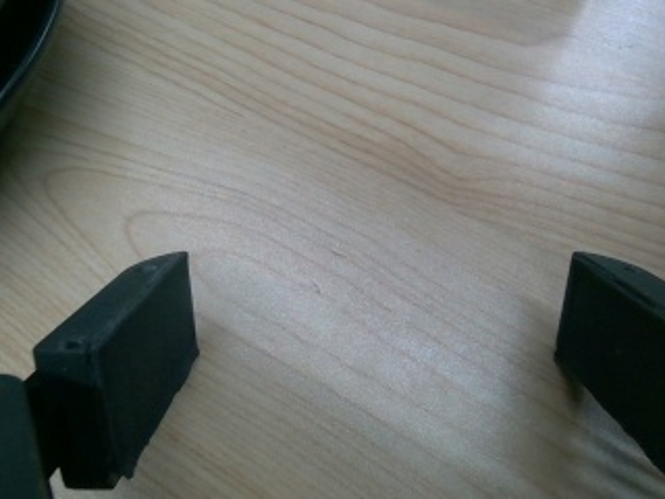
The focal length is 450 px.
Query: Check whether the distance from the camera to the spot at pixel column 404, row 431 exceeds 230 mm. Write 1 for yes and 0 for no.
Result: 0
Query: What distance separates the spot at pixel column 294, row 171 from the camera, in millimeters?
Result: 124
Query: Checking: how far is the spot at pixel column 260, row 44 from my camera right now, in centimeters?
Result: 14.9
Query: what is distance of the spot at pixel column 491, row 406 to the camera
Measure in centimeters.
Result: 9.4
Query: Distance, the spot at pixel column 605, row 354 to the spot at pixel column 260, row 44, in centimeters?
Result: 13.3
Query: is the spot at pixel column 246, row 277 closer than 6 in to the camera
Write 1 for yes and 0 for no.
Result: 1
